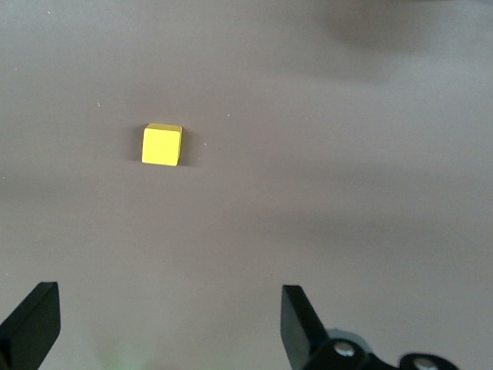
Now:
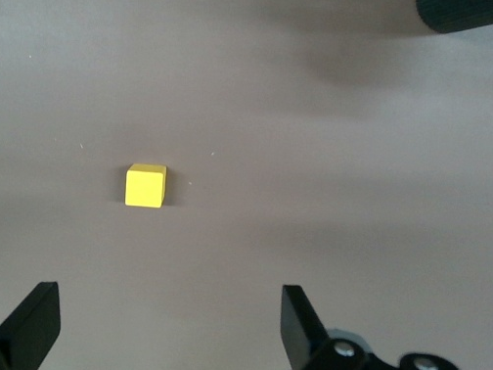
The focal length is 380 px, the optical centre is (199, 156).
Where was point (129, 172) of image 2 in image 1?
[146, 130]
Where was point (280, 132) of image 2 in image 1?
[296, 95]
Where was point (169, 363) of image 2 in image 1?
[179, 320]
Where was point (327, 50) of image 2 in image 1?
[347, 12]
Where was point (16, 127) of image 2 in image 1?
[34, 84]
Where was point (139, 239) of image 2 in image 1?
[153, 198]
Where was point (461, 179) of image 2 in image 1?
[474, 147]
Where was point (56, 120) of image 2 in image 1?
[73, 78]
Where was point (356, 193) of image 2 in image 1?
[369, 158]
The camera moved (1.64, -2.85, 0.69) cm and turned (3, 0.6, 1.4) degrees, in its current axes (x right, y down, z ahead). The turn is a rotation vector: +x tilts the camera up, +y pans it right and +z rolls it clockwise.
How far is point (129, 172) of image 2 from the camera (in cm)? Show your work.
Same point in image 1: (146, 130)
Lens distortion: small
Without the rotation = (146, 130) rotated by (-3, -0.6, -1.4) degrees = (142, 151)
Shift in y = 151 - 172 = -21 px
Pixels from centre = 151 - 156 = -5 px
Depth = (focal length * move down - pixels from centre * move ahead) / shift = (380 * (-2.85) - (-5) * 0.69) / (-21) = (-1083 - (-3.45)) / (-21) = -1079.55 / (-21) = 51.4 cm
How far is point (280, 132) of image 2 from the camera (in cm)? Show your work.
Same point in image 1: (296, 95)
Lens distortion: small
Without the rotation = (296, 95) rotated by (-3, -0.6, -1.4) degrees = (290, 113)
Shift in y = 113 - 132 = -19 px
Pixels from centre = 113 - 156 = -43 px
Depth = (focal length * move down - pixels from centre * move ahead) / shift = (380 * (-2.85) - (-43) * 0.69) / (-19) = (-1083 - (-29.67)) / (-19) = -1053.33 / (-19) = 55.4 cm
